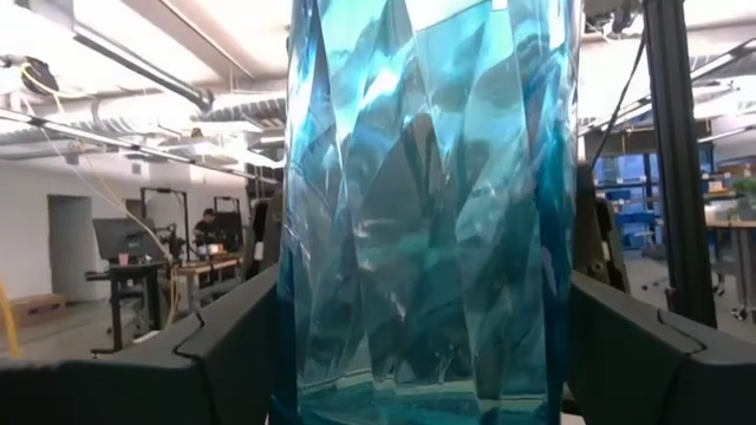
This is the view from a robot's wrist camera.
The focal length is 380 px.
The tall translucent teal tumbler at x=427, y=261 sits 0.036 m from the gripper's fingertips.
